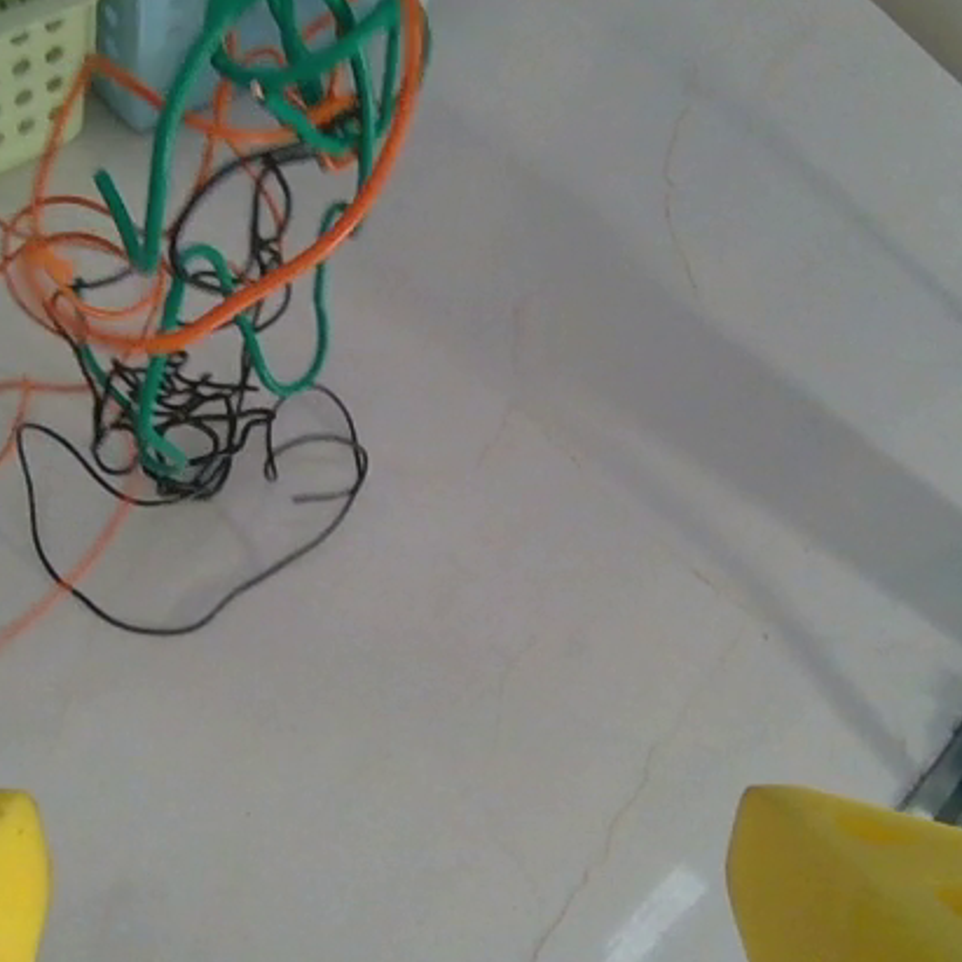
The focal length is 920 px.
Gripper direction (vertical, image) to get away from the blue basket at x=150, y=12: down.
Best lateral move for the gripper to line up with the blue basket at x=150, y=12: left.
